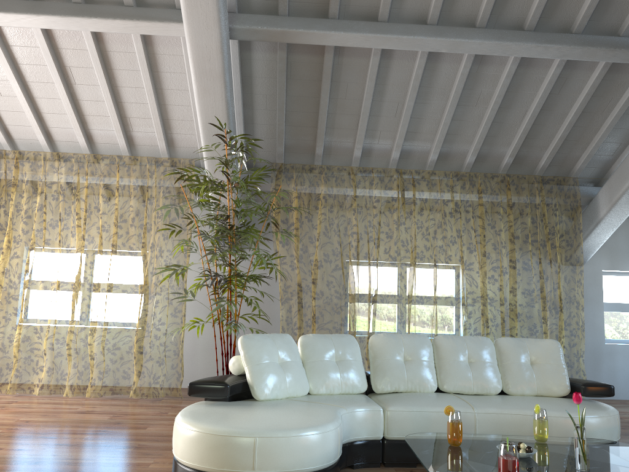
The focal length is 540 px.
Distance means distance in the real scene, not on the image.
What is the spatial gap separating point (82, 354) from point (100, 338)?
0.68 m

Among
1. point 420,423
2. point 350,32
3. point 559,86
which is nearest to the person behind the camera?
point 420,423

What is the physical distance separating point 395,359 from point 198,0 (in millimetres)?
2962

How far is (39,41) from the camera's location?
485 centimetres

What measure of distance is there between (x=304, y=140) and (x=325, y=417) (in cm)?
363

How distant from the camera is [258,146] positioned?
5.00m

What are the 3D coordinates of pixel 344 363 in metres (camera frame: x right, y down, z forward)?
(0.21, 0.90, 3.84)

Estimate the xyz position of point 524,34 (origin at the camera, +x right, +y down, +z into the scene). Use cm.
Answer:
(181, -173, 469)

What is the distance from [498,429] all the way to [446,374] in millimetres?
570

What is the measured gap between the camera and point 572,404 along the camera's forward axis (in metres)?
3.62

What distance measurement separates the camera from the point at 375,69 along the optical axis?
16.7 ft

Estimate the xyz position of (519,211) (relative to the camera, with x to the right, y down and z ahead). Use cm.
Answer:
(423, -50, 1125)

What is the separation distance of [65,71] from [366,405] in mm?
4173

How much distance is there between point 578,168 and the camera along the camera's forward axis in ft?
20.3

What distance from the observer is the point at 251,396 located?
11.8 feet

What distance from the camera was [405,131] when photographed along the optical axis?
5740 mm

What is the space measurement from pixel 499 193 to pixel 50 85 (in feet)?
28.9

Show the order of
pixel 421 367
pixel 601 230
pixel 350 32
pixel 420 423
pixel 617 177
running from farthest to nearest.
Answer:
pixel 601 230, pixel 617 177, pixel 350 32, pixel 421 367, pixel 420 423

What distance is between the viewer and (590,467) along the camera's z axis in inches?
93.5

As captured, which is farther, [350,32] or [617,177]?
[617,177]

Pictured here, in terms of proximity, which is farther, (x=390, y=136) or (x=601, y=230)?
(x=601, y=230)

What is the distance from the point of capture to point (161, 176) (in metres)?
12.9

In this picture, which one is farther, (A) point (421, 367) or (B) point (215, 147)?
(B) point (215, 147)
